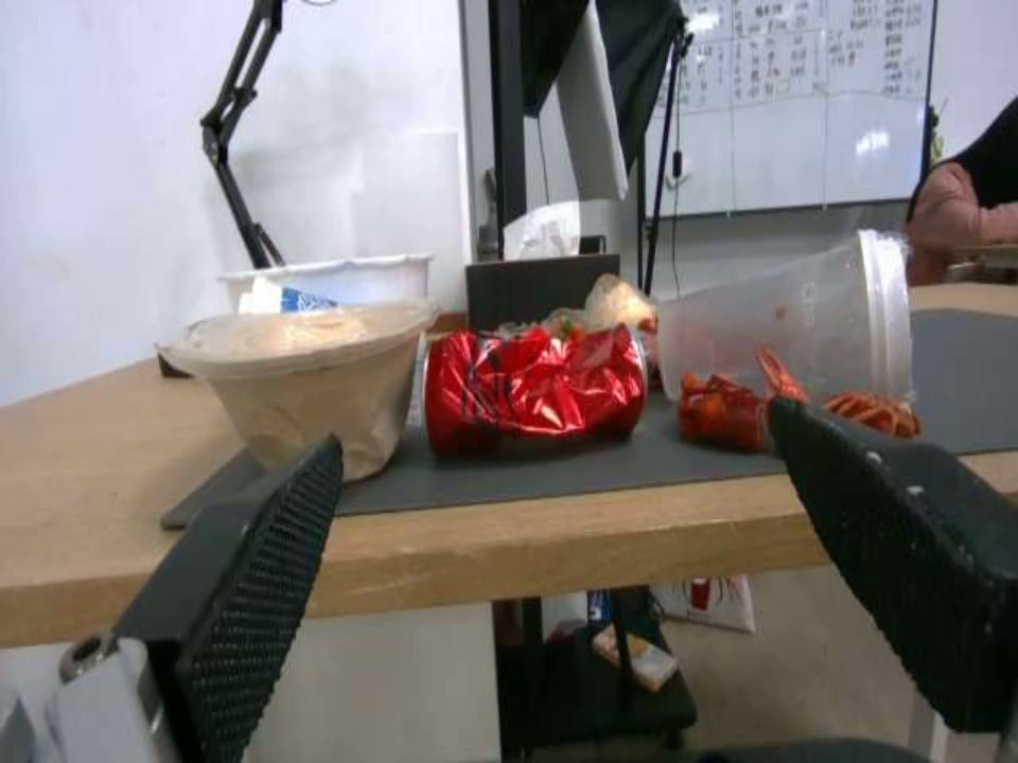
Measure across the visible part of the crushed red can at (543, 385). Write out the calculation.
Physical size ~ 13.0 cm
Edges: (424, 396), (645, 376)
Apparent size = sqrt((645 - 424)**2 + (396 - 376)**2) = 222 px
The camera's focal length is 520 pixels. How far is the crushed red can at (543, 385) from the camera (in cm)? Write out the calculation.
Depth = focal length * physical size / apparent size = 520 * 13.0 / 222 = 30.5 cm
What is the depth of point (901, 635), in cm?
8.2
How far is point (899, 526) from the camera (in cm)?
8.2
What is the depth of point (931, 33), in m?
2.545
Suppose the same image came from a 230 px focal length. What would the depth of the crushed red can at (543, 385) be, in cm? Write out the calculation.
Depth = focal length * physical size / apparent size = 230 * 13.0 / 222 = 13.5 cm
